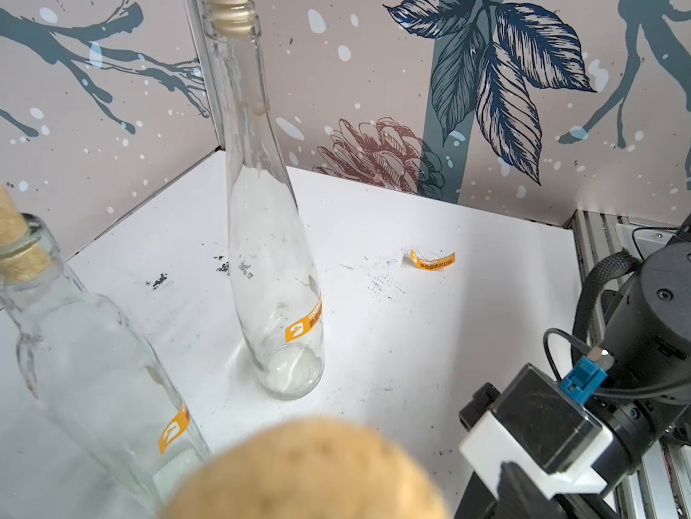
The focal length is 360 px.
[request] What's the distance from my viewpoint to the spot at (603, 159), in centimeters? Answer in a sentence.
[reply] In camera coordinates, the spot at (603, 159) has a depth of 57 centimeters.
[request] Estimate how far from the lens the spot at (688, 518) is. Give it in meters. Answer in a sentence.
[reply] The spot at (688, 518) is at a depth of 0.29 meters.
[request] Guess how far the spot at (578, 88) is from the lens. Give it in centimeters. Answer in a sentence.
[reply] The spot at (578, 88) lies at roughly 52 centimeters from the camera.
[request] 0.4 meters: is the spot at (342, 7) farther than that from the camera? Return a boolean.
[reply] True
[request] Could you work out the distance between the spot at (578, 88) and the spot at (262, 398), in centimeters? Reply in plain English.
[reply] Straight-line distance, the spot at (578, 88) to the spot at (262, 398): 60 centimeters.
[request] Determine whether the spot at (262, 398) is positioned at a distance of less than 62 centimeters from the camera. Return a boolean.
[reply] True
